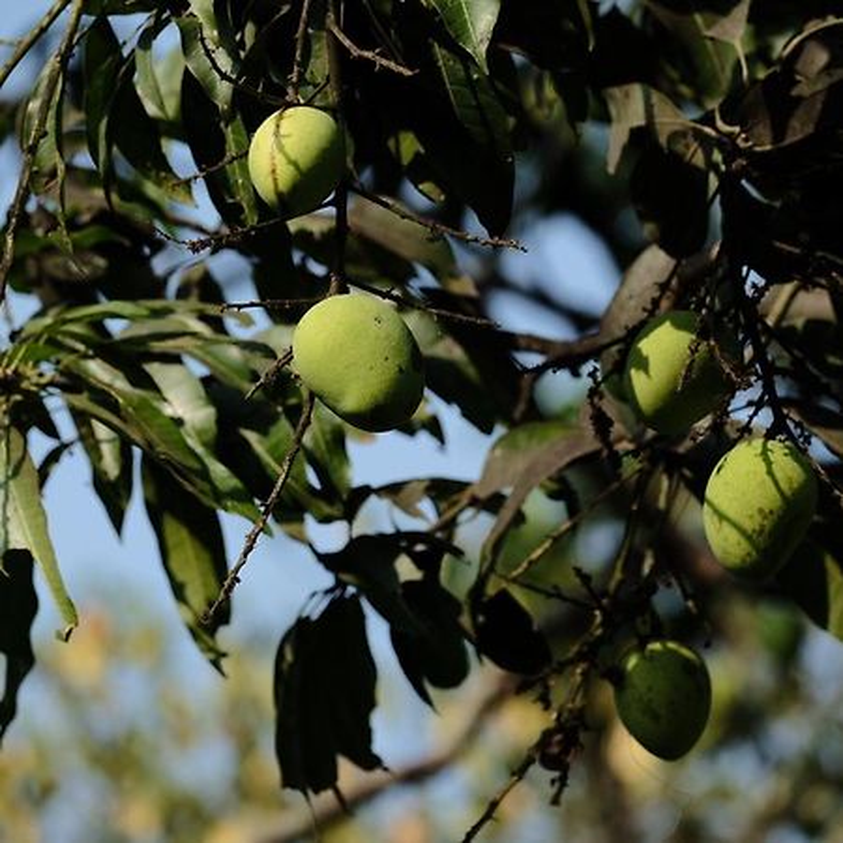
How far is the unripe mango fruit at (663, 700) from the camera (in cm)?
397.2
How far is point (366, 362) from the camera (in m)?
3.687
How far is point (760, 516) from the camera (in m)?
3.759
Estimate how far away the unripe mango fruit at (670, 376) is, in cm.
379.5
